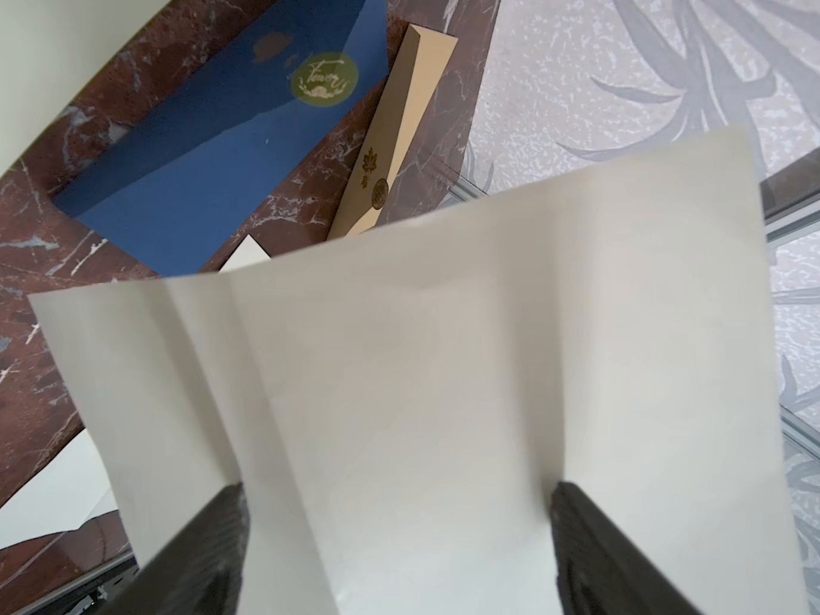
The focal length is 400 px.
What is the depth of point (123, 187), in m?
0.163
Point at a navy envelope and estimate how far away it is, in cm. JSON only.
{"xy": [159, 214], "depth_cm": 21.7}
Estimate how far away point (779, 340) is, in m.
0.618
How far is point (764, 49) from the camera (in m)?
0.362
